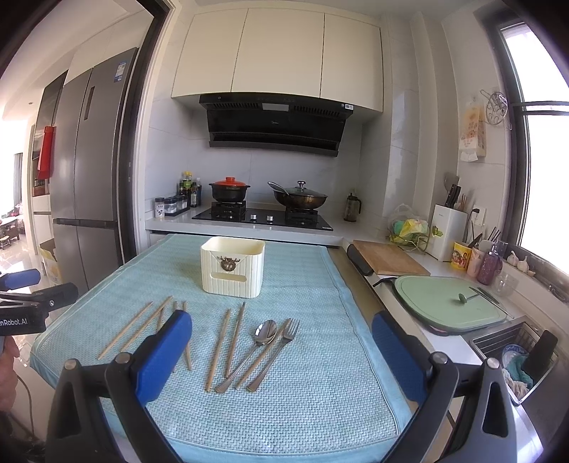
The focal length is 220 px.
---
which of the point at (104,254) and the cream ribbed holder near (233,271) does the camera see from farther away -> The point at (104,254)
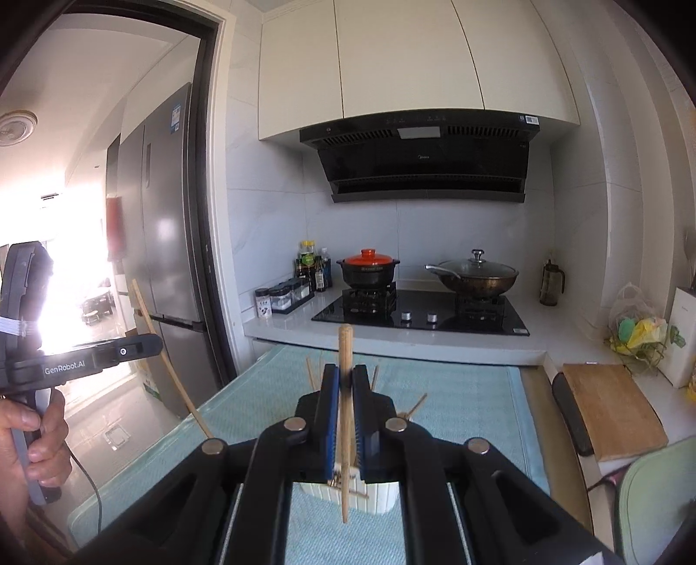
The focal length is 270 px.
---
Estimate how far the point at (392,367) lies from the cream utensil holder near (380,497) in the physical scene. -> 43.9 cm
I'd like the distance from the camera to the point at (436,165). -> 91.5 cm
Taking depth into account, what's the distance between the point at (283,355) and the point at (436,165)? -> 90.3 cm
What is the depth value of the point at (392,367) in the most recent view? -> 71.0 cm
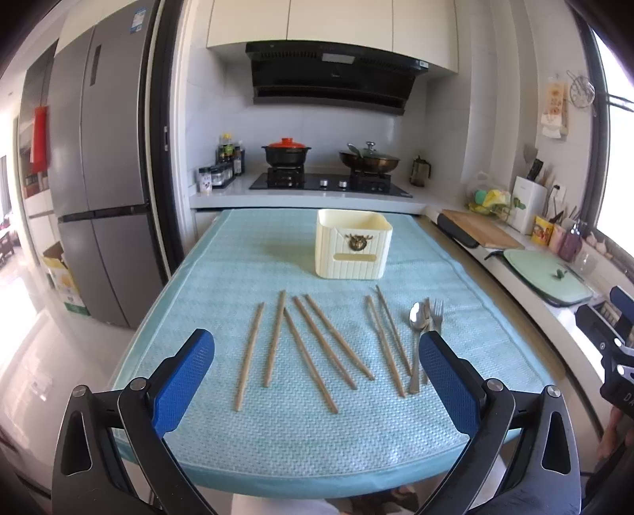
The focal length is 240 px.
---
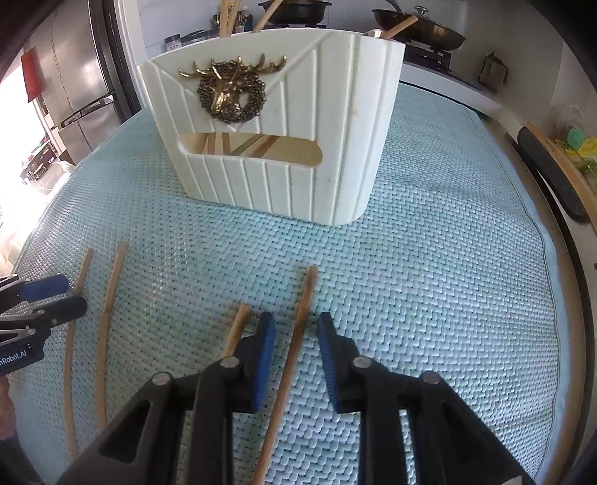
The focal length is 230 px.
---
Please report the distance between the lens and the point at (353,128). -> 9.1 cm
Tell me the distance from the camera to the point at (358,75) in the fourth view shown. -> 6.8 cm
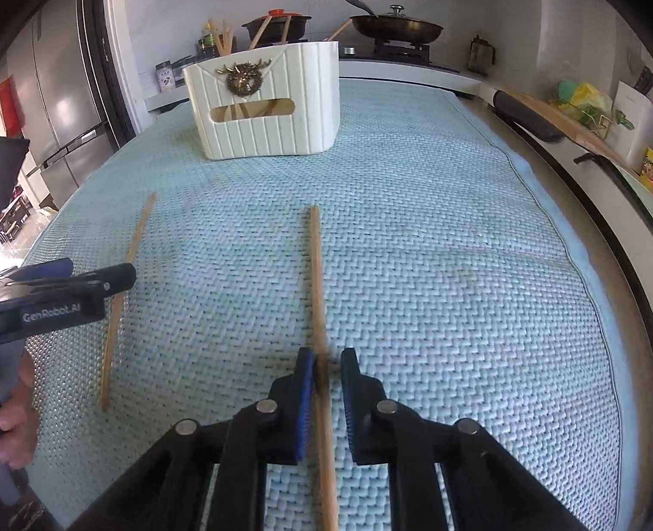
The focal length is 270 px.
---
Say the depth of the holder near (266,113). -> 23.0 cm
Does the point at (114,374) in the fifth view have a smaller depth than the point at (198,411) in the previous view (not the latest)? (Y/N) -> N
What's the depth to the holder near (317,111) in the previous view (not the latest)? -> 8.8 cm
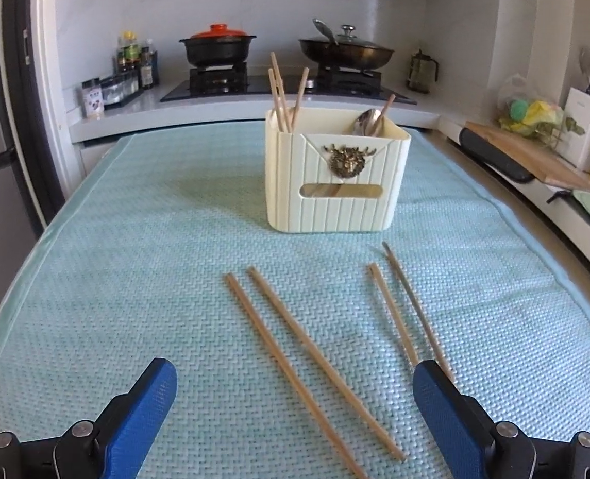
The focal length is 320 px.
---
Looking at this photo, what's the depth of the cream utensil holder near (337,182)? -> 34.2 cm
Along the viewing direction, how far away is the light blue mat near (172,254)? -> 33.9 cm
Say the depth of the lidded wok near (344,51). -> 82.7 cm
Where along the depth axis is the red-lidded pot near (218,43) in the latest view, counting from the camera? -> 80.6 cm
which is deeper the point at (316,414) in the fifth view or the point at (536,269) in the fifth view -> The point at (536,269) in the fifth view
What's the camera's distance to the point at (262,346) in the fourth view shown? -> 8.7 cm
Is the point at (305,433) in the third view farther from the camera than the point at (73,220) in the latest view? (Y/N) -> N
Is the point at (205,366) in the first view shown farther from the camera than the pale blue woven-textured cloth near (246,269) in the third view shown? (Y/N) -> N
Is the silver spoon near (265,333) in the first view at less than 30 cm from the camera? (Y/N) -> N
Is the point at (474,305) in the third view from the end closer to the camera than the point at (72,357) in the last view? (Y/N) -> Y
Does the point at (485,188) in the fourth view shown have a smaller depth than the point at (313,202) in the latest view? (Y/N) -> Y
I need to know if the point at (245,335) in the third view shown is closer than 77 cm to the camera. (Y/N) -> Y
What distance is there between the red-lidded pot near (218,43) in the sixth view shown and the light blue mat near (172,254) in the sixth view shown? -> 77.2 cm
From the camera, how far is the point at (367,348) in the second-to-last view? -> 12.8 cm
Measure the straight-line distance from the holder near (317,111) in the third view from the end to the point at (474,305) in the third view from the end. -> 15.8 cm
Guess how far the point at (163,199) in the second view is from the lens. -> 87.8 cm
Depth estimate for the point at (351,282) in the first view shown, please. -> 69.9 cm
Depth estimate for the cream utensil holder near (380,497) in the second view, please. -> 28.7 cm
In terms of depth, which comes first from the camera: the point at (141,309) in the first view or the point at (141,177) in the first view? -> The point at (141,309) in the first view
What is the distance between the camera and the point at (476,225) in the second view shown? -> 106.2 cm
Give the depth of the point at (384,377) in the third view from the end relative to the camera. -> 6.3 cm
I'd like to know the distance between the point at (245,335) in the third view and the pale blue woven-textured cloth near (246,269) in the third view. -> 20.7 cm
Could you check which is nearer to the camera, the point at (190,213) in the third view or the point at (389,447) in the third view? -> The point at (389,447) in the third view
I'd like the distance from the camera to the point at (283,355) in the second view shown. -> 81.8 cm
